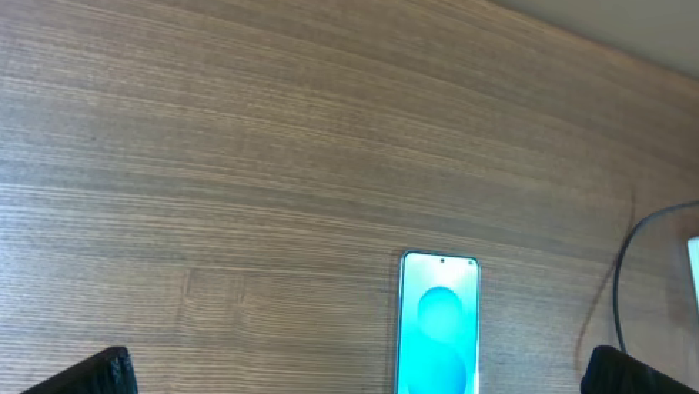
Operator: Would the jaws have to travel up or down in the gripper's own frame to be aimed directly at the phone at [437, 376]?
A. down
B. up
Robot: A
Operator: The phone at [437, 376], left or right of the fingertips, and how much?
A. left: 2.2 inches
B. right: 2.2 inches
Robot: B
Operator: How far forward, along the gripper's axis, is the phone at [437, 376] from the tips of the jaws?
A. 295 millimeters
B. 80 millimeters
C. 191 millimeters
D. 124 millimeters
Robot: C
